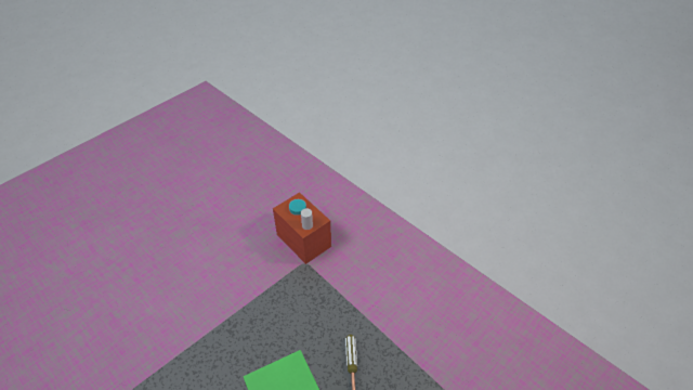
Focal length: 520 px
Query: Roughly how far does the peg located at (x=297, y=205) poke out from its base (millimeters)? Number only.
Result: 8
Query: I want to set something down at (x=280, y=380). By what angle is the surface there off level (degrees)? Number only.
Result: 0
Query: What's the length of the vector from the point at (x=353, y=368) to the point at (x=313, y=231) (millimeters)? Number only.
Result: 218
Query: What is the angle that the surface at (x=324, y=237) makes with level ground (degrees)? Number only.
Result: 90
